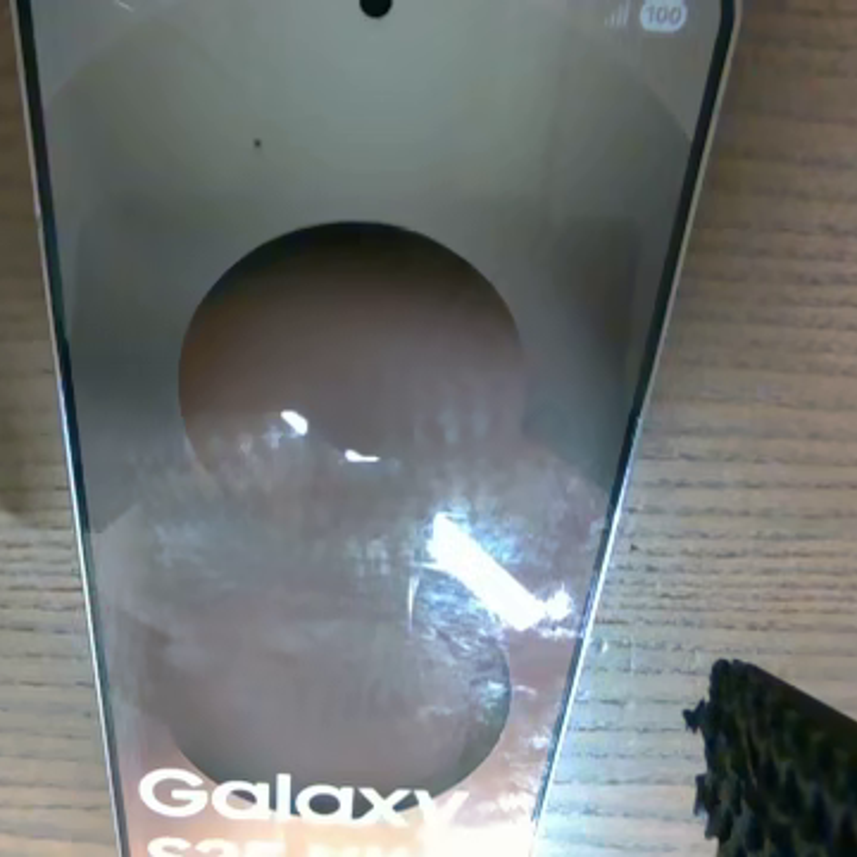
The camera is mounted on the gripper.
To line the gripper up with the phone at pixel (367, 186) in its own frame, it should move 0.4 cm right and 5.6 cm up.
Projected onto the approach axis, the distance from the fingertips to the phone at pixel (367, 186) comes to 3.3 cm.
